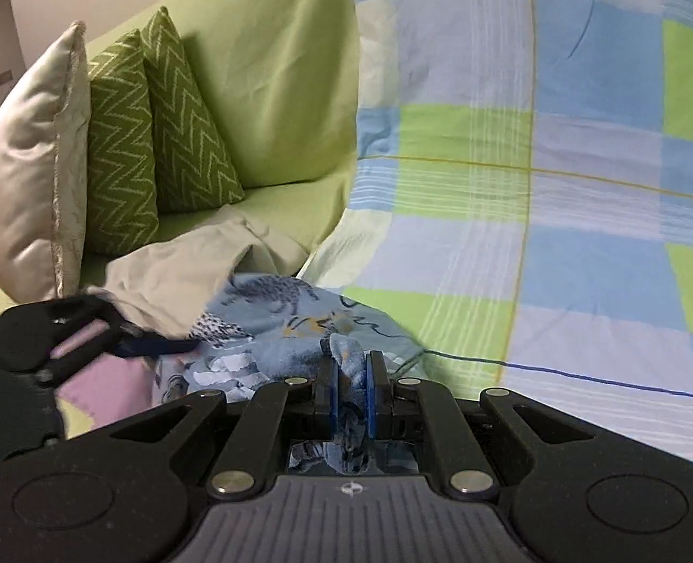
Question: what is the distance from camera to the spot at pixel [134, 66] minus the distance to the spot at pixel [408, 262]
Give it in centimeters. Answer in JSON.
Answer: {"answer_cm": 9.6}

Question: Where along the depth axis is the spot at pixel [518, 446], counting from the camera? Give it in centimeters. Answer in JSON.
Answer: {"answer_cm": 6.6}

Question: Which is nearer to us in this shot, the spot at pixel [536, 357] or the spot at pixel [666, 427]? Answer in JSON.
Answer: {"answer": "spot at pixel [666, 427]"}

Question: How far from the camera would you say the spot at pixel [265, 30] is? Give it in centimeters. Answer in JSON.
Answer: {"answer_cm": 49.6}

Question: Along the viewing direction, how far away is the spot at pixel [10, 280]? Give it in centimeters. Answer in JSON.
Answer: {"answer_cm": 44.6}

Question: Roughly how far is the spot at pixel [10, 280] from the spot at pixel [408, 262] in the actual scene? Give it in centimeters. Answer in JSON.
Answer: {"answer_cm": 57.0}

